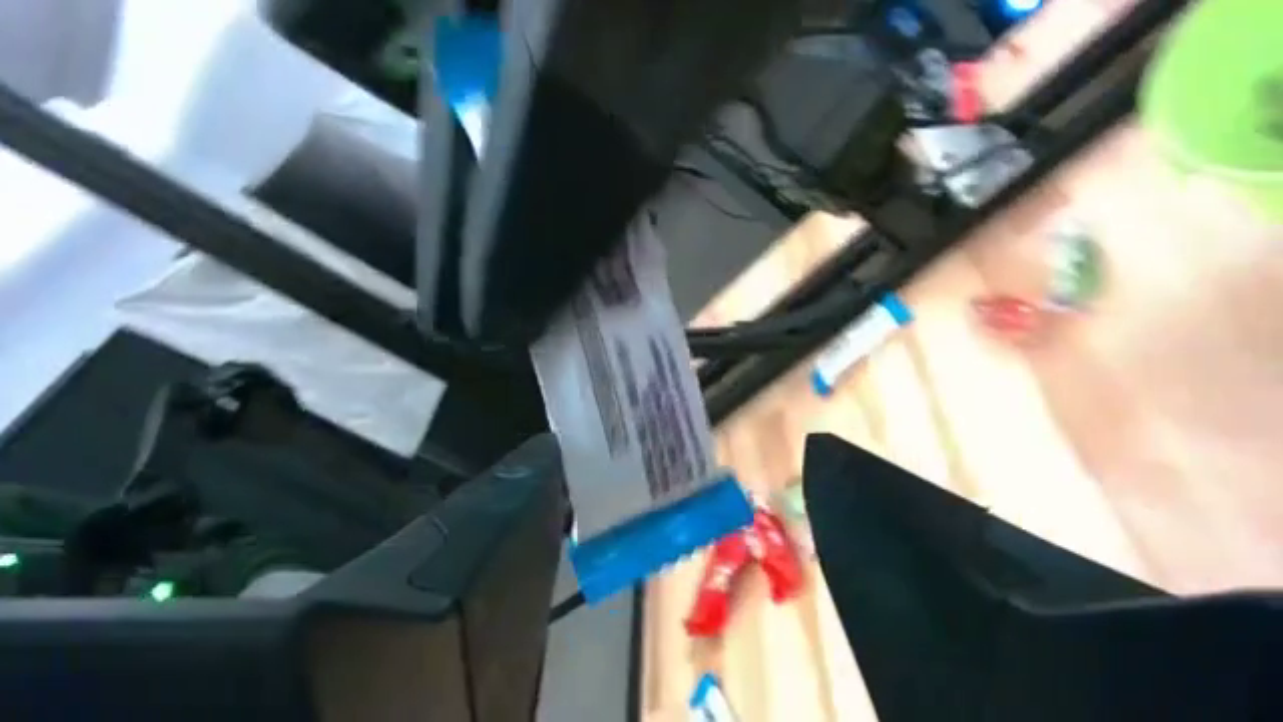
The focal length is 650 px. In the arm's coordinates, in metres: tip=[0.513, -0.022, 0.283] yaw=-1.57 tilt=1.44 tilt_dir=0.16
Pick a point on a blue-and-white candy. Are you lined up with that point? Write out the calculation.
Blue-and-white candy: at (640, 392)
Spot straight below the gripper: (701, 467)
Error right in the picture: about 0.003 m
Error up in the picture: about 0.005 m
Picture right, in the arm's axes = (cos(yaw), sin(yaw)) = (cos(-1.57), sin(-1.57)) = (0.001, -1.000)
Picture up, in the arm's axes = (-sin(yaw), cos(yaw)) = (1.000, 0.001)
Move = error right * picture right + error up * picture up = 0.003 * (0.001, -1.000) + 0.005 * (1.000, 0.001) = (0.005, -0.003) m
Target = tip + move = (0.513, -0.022) + (0.005, -0.003) = (0.518, -0.025) m
Distance to move = sqrt(0.005^2 + (-0.003)^2) = 0.006 m
Lined up (within 0.02 m)? 0.006 < 0.02, so yes
